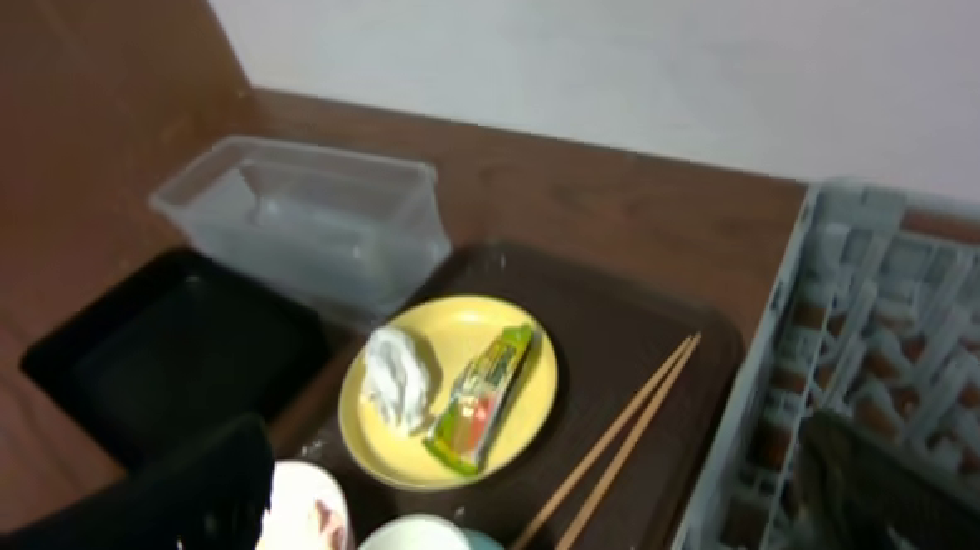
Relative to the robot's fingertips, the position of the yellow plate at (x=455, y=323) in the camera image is higher.
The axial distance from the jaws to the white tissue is 12.1 inches.
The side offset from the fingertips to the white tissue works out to 4.5 inches left.
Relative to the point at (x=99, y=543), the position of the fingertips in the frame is higher.
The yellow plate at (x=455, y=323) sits 16.8 inches from the gripper's fingertips.
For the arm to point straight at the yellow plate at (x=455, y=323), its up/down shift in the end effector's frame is 7.7 inches down.
